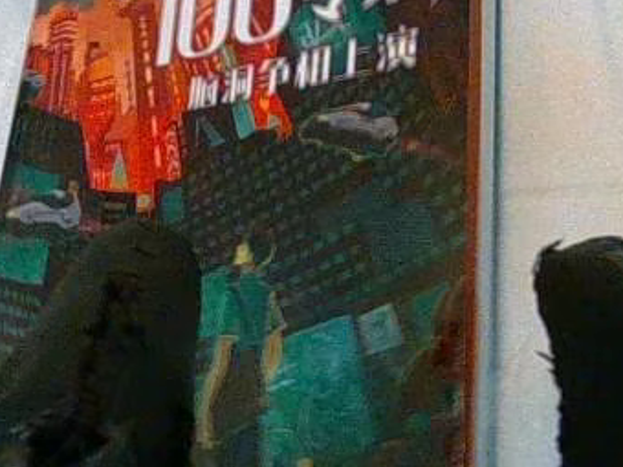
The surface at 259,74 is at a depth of 17.6 cm.
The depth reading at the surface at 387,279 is 14.8 cm.
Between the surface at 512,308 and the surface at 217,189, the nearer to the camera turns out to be the surface at 512,308.
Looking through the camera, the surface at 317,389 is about 15.1 cm away.
